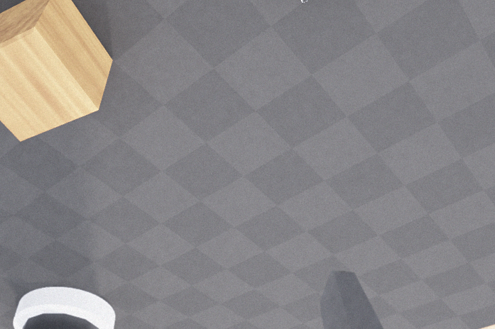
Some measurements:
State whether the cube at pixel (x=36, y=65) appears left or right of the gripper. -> Left.
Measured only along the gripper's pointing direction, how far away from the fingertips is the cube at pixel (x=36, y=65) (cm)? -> 12.0 cm.
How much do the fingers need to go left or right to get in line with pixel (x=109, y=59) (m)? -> Left: 0.032 m.
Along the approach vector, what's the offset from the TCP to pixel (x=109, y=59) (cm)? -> 16.4 cm.
